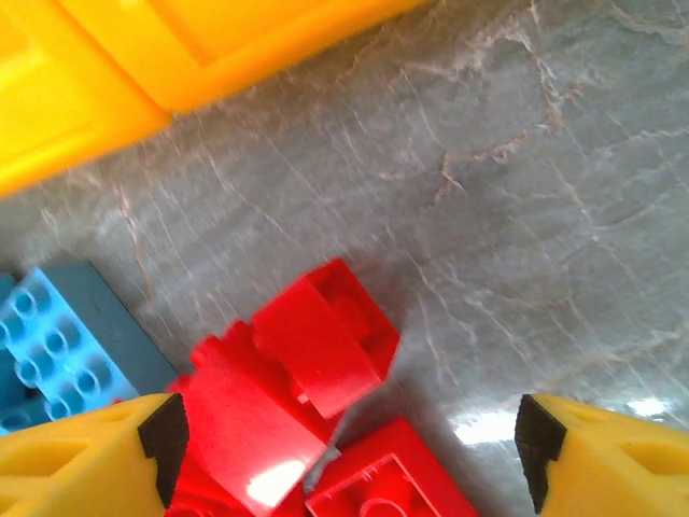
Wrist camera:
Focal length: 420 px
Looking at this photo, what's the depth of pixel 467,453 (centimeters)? Roughly 12.7 cm
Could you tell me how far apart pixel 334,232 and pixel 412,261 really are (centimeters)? Roughly 2.5 cm
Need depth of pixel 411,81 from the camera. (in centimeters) Roughly 11.7 cm
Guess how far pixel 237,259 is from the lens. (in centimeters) Roughly 13.7 cm
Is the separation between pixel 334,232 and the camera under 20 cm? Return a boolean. True
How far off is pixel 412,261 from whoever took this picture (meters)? Roughly 0.124 m
